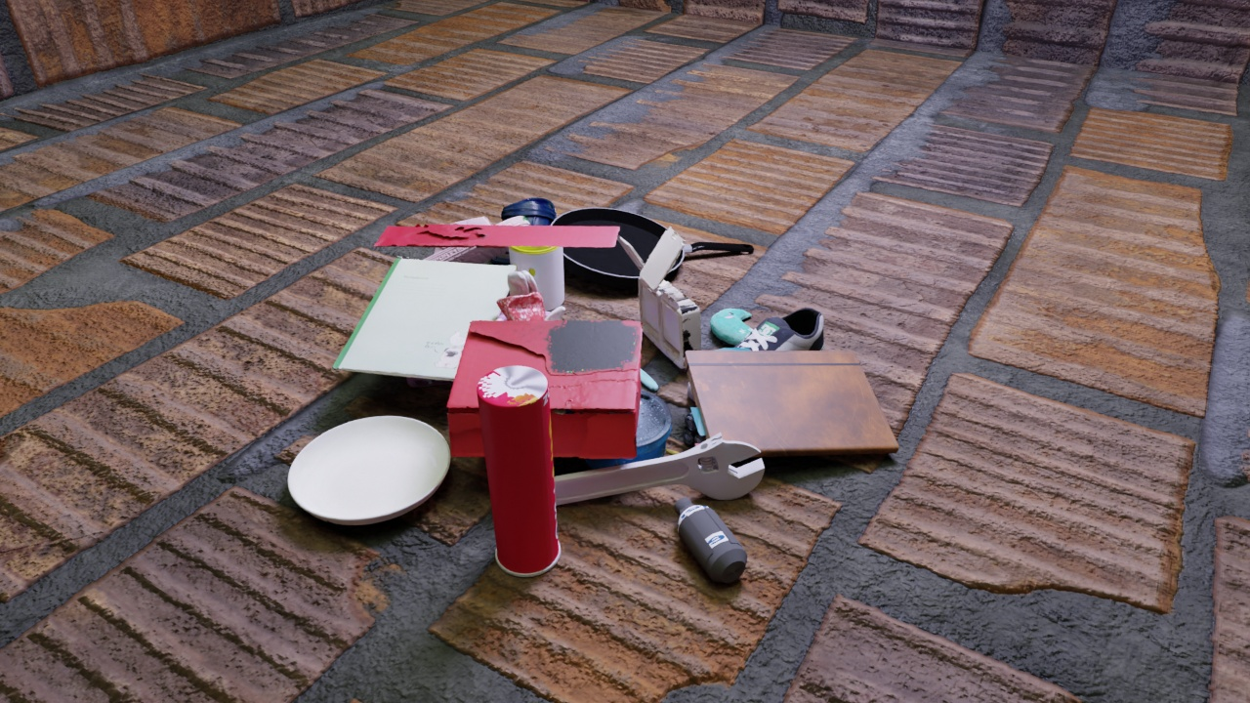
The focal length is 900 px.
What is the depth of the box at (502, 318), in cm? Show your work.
Edges: (408, 382), (564, 306)
Physical size across the view ~ 23.9 cm
Size in pixels = sqrt((564 - 408)**2 + (382 - 306)**2) = 174 px
Depth = focal length * physical size / size in pixels = 900 * 23.9 / 174 = 123.6 cm
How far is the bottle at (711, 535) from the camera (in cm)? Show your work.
Edges: (678, 499), (738, 579)
Physical size across the view ~ 10.6 cm
Size in pixels = sqrt((738 - 678)**2 + (579 - 499)**2) = 100 px
Depth = focal length * physical size / size in pixels = 900 * 10.6 / 100 = 95.4 cm
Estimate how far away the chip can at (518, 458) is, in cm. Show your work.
Edges: (509, 366), (533, 576)
Physical size across the view ~ 21.2 cm
Size in pixels = sqrt((533 - 509)**2 + (576 - 366)**2) = 211 px
Depth = focal length * physical size / size in pixels = 900 * 21.2 / 211 = 90.4 cm
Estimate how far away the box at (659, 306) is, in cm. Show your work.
Edges: (621, 236), (683, 368)
Physical size across the view ~ 20.1 cm
Size in pixels = sqrt((683 - 621)**2 + (368 - 236)**2) = 146 px
Depth = focal length * physical size / size in pixels = 900 * 20.1 / 146 = 123.9 cm
